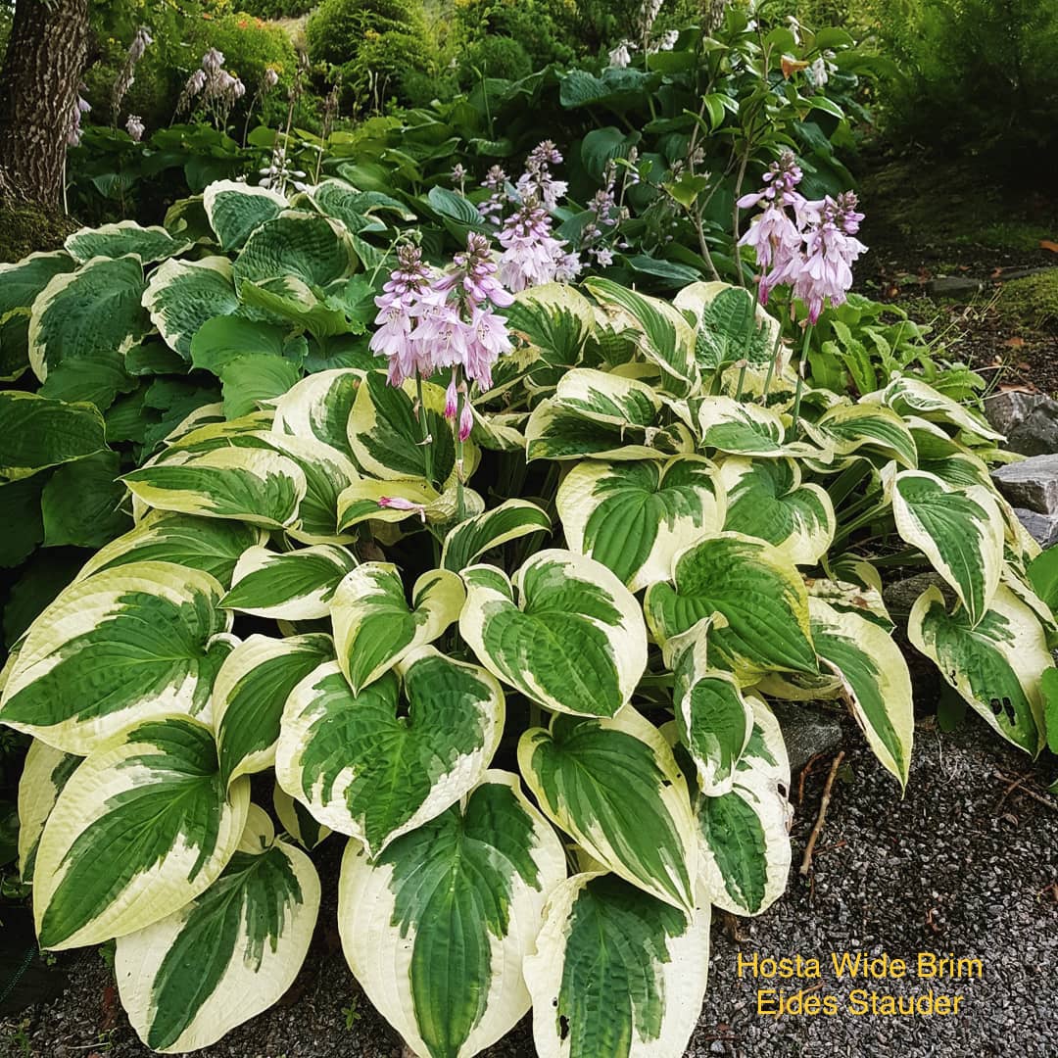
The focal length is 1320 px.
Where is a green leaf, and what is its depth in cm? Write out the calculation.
Position in the image: (222, 947)
Endpoints: (140, 1038), (305, 856)
Size in the image = √((305 - 140)² + (1038 - 856)²) = 246 px
Real size ≈ 19.0 cm
Depth = focal length · real size / size in the image = 1320 · 19.0 / 246 = 102.0 cm
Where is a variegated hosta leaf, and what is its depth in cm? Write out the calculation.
Position in the image: (136, 833)
Endpoints: (41, 947), (213, 740)
Size in the image = √((213 - 41)² + (947 - 740)²) = 269 px
Real size ≈ 20.5 cm
Depth = focal length · real size / size in the image = 1320 · 20.5 / 269 = 100.6 cm
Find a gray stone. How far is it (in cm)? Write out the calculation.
Position in the image: (911, 594)
Endpoints: (886, 604), (943, 580)
Size in the image = √((943 - 886)² + (604 - 580)²) = 62 px
Real size ≈ 6.7 cm
Depth = focal length · real size / size in the image = 1320 · 6.7 / 62 = 142.6 cm
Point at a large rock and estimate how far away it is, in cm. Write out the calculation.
Position in the image: (806, 731)
Endpoints: (779, 701), (827, 752)
Size in the image = √((827 - 779)² + (752 - 701)²) = 70 px
Real size ≈ 6.7 cm
Depth = focal length · real size / size in the image = 1320 · 6.7 / 70 = 126.3 cm
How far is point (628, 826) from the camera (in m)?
1.012
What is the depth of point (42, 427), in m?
1.302
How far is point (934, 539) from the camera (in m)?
1.197
